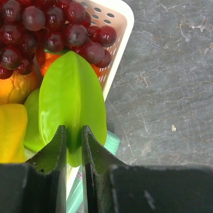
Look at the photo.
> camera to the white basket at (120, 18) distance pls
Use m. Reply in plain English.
The white basket at (120, 18) appears at a camera distance of 0.195m.
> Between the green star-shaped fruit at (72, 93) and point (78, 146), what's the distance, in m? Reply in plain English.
Point (78, 146) lies at a distance from the green star-shaped fruit at (72, 93) of about 0.040m.
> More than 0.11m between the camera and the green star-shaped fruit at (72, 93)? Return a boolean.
true
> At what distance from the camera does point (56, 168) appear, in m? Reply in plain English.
From where the picture was taken, point (56, 168) is about 0.069m away.
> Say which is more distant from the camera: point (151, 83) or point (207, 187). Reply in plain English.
In this photo, of point (151, 83) and point (207, 187), the more distant one is point (151, 83).
